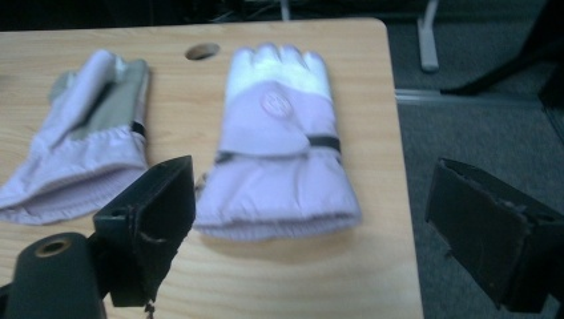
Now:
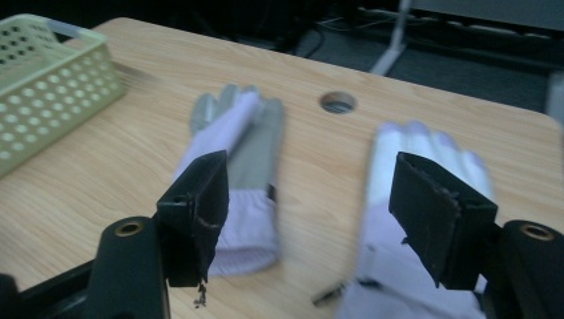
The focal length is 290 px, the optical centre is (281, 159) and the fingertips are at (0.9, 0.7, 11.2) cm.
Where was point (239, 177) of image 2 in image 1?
[102, 123]
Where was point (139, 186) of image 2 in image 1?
[1, 170]
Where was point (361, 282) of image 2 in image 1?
[218, 160]
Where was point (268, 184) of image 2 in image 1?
[131, 121]
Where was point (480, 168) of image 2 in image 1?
[318, 60]
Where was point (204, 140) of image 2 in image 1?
[60, 103]
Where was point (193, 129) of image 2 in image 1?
[51, 100]
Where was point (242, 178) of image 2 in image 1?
[104, 123]
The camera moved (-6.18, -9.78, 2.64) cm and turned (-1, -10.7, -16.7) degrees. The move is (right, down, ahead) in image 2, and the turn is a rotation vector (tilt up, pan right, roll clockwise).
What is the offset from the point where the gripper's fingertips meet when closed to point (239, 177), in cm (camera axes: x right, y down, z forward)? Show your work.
In image 1: (102, 123)
Lens distortion: small
Without the rotation = (102, 123) rotated by (1, 10.7, 16.7) degrees = (185, 83)
Parallax in y = 83 - 177 = -94 px
Pixels from centre = 83 - 159 = -76 px
Depth = (focal length × move down - pixels from centre × move ahead) / parallax = (290 × (-9.78) - (-76) × 2.64) / (-94) = (-2836.2 - (-200.64)) / (-94) = -2635.56 / (-94) = 28.0 cm
Right of the camera = (x - centre x) × depth / focal length = (239 - 281) × 28.0 / 290 = -4.1 cm
Down from the camera = (y - centre y) × depth / focal length = (177 - 159) × 28.0 / 290 = 1.7 cm
From the fingertips = (right, down, depth) - fingertips = (-4.1, 1.7, 28.0) - (0.9, 0.7, 11.2) = (-5.0, 1.0, 16.8) cm
Between the fingers? no
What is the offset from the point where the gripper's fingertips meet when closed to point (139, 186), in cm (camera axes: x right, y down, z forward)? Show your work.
In image 1: (1, 170)
Lens distortion: small
Without the rotation = (1, 170) rotated by (1, 10.7, 16.7) degrees = (97, 101)
Parallax in y = 101 - 186 = -85 px
Pixels from centre = 101 - 159 = -58 px
Depth = (focal length × move down - pixels from centre × move ahead) / parallax = (290 × (-9.78) - (-58) × 2.64) / (-85) = (-2836.2 - (-153.12)) / (-85) = -2683.08 / (-85) = 31.6 cm
Right of the camera = (x - centre x) × depth / focal length = (139 - 281) × 31.6 / 290 = -15.5 cm
Down from the camera = (y - centre y) × depth / focal length = (186 - 159) × 31.6 / 290 = 2.9 cm
From the fingertips = (right, down, depth) - fingertips = (-15.5, 2.9, 31.6) - (0.9, 0.7, 11.2) = (-16.4, 2.2, 20.4) cm
Between the fingers? no
